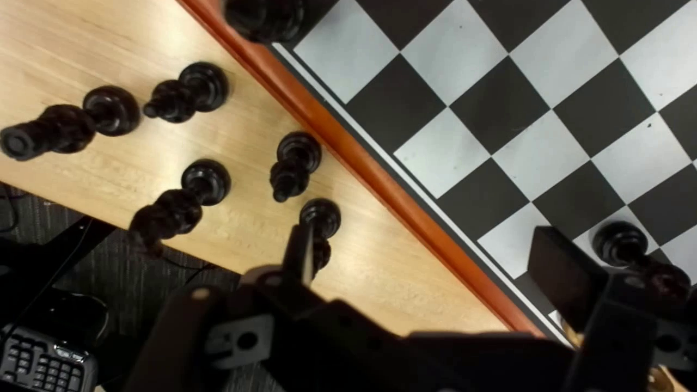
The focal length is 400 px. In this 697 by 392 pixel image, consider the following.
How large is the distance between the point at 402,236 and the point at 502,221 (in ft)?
0.214

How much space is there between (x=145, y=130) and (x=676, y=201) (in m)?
0.325

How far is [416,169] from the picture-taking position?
233 mm

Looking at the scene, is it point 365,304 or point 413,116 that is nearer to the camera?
point 413,116

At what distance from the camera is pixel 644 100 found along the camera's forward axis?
213 mm

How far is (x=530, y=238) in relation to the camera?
24.7 centimetres

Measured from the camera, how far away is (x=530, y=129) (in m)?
0.221

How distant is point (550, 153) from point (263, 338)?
7.45 inches

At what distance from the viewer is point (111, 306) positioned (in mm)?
1606

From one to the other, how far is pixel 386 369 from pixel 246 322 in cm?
4.9

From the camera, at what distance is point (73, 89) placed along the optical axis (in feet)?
0.804

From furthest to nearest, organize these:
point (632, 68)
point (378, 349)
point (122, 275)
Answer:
point (122, 275), point (632, 68), point (378, 349)

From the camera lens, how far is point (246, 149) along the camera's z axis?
0.254 metres

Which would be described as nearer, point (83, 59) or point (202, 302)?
point (202, 302)

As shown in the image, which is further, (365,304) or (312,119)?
(365,304)

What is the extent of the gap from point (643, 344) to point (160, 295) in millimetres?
1717

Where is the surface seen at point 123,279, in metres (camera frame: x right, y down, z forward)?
(-0.872, 0.317, 1.546)

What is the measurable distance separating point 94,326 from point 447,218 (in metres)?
0.761

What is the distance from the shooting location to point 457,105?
0.713ft

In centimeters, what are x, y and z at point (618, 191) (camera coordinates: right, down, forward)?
(15.7, -0.3, 23.3)

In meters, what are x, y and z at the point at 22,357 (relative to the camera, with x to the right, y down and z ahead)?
(-0.566, 0.278, 0.692)

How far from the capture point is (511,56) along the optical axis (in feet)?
0.678

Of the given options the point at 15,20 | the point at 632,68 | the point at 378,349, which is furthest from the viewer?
the point at 15,20
